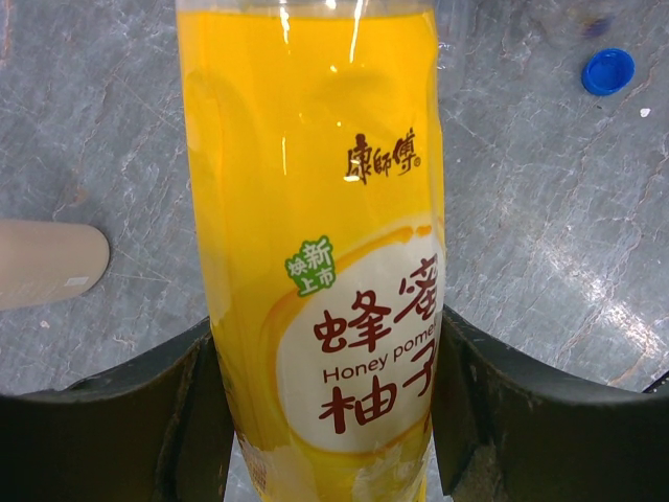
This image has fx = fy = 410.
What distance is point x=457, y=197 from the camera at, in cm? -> approximately 31.9cm
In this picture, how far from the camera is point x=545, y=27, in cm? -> approximately 30.7cm
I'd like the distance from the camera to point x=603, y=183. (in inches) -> approximately 11.9in
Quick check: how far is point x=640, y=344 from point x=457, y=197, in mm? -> approximately 172mm
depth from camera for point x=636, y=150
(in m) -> approximately 0.298m
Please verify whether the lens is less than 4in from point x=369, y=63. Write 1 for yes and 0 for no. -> 1
